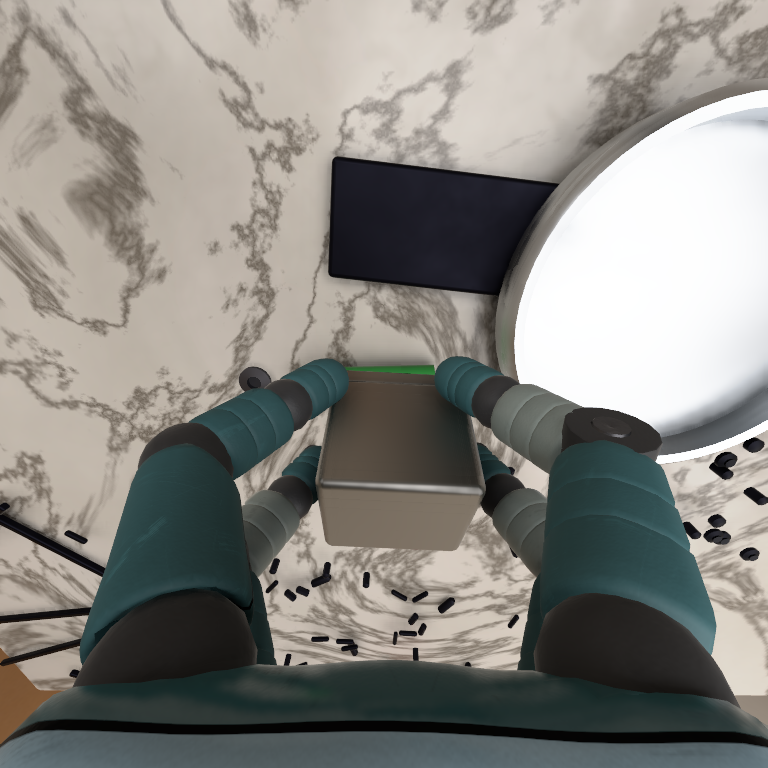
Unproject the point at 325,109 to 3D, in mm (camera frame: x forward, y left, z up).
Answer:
(283, 48, 227)

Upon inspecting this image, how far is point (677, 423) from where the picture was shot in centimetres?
37.4

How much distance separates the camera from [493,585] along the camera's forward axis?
53.4 cm

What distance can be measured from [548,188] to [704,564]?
58.6 centimetres

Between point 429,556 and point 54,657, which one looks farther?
point 54,657

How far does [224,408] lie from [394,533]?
6.9 cm

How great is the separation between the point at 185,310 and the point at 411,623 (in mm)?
550

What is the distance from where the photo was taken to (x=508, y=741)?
0.086 ft

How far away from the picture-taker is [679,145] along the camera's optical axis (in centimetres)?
26.6

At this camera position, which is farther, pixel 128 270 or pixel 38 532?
pixel 38 532

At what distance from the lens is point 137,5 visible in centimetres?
25.8

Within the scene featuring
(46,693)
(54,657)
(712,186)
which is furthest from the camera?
(46,693)

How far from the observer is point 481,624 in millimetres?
578

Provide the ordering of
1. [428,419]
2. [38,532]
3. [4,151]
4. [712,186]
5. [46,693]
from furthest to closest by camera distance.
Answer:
[46,693]
[38,532]
[4,151]
[712,186]
[428,419]

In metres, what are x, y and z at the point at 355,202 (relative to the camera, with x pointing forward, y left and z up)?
(0.301, 0.025, 0.159)

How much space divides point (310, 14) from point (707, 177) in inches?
13.20

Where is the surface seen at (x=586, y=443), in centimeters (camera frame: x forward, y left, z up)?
(6.8, -4.0, -1.2)

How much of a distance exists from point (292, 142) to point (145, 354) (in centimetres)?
26.9

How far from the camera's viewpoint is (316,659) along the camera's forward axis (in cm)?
63.3

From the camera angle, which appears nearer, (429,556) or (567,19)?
(567,19)

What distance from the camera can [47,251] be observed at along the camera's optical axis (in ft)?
1.098

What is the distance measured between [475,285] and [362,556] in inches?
16.34

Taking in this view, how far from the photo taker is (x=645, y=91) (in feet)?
0.898
